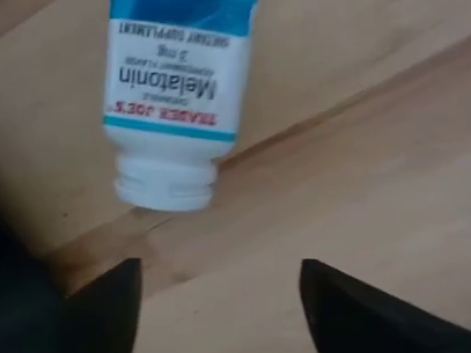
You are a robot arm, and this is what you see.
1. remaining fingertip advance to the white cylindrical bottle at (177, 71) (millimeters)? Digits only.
34
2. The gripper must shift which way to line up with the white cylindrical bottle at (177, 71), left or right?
left
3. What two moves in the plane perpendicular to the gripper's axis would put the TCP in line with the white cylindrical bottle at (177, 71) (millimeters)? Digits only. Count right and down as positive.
[-15, -57]
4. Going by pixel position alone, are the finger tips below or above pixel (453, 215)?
below
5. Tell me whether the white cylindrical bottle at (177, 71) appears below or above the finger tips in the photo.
above
